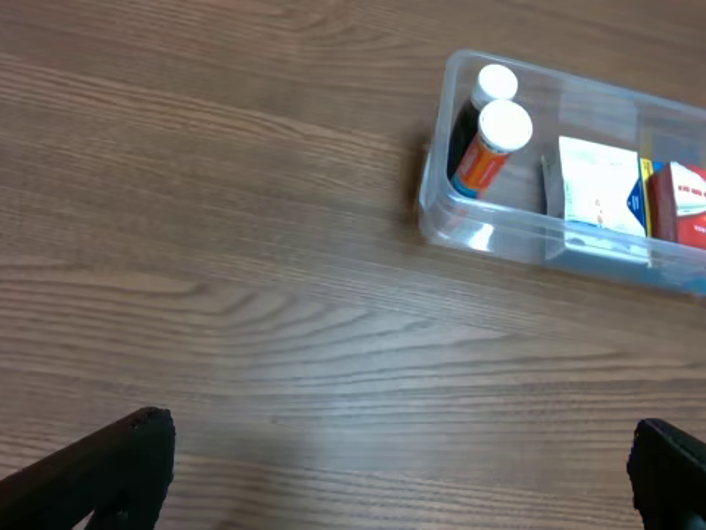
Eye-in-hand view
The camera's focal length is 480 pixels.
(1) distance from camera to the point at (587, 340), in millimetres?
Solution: 400 millimetres
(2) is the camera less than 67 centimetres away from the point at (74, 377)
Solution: Yes
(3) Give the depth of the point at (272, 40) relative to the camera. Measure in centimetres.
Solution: 45.7 centimetres
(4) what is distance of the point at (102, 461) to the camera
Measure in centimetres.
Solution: 7.7 centimetres
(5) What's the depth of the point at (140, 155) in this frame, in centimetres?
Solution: 40.6 centimetres
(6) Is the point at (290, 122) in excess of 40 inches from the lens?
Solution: No
